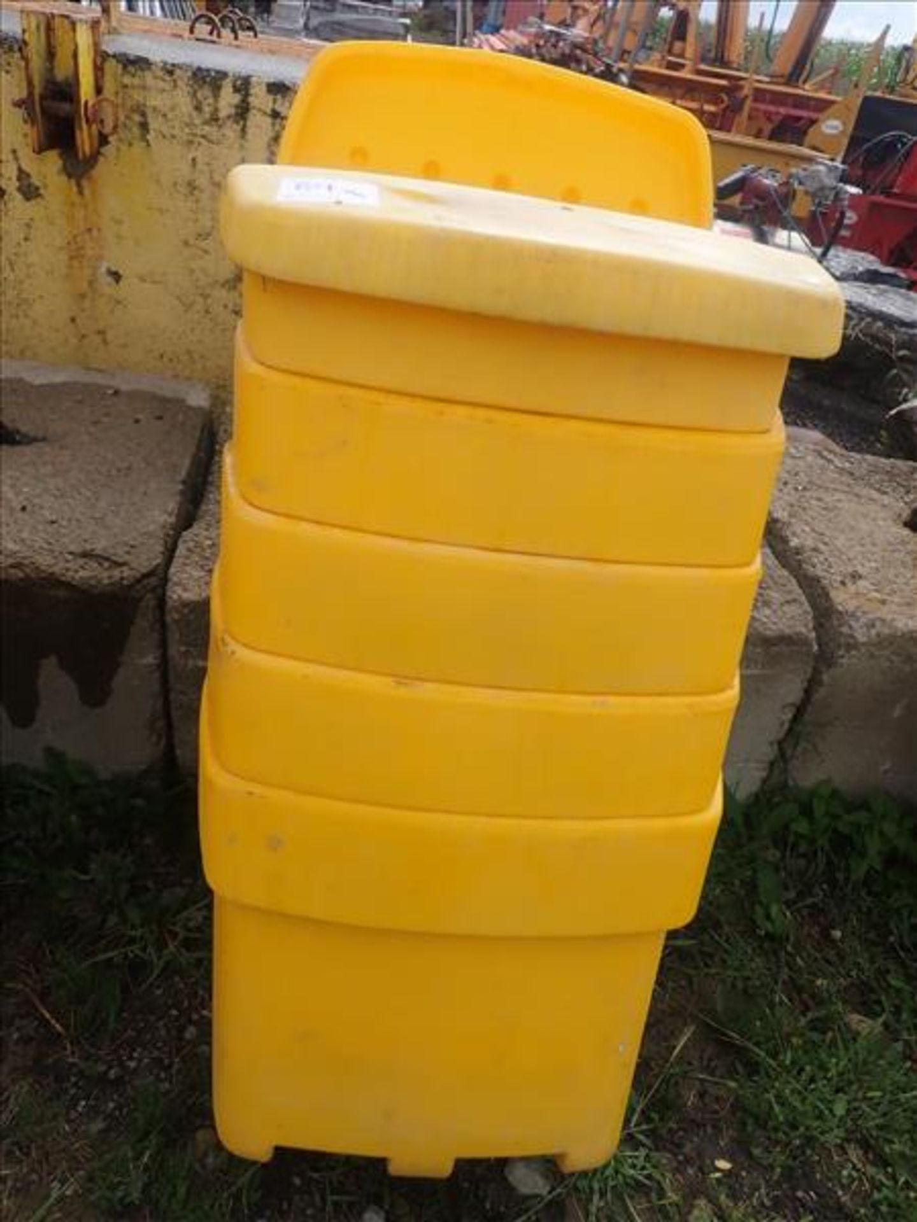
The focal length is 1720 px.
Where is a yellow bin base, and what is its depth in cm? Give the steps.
Location: (423, 1042)
Edges: (214, 1035), (636, 1050)
Size in pixels = sqrt((636 - 214)**2 + (1050 - 1035)**2) = 422 px
Actual size ~ 65.6 cm
Depth = focal length * actual size / size in pixels = 1720 * 65.6 / 422 = 267.4 cm
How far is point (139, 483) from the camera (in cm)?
361.3
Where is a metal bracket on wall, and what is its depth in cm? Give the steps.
Location: (65, 82)
Edges: (54, 9), (77, 159)
Size in pixels = sqrt((77 - 54)**2 + (159 - 9)**2) = 152 px
Actual size ~ 31.5 cm
Depth = focal length * actual size / size in pixels = 1720 * 31.5 / 152 = 356.4 cm
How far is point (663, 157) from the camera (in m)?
2.623
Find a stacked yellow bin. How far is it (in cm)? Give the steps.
Location: (476, 603)
Edges: (416, 1167), (527, 63)
Size in pixels = sqrt((527 - 416)**2 + (1167 - 63)**2) = 1110 px
Actual size ~ 152.8 cm
Depth = focal length * actual size / size in pixels = 1720 * 152.8 / 1110 = 236.8 cm
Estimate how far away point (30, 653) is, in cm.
343.8
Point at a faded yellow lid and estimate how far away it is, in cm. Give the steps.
Location: (528, 258)
Edges: (225, 209), (841, 312)
Size in pixels = sqrt((841 - 225)**2 + (312 - 209)**2) = 625 px
Actual size ~ 78.6 cm
Depth = focal length * actual size / size in pixels = 1720 * 78.6 / 625 = 216.3 cm
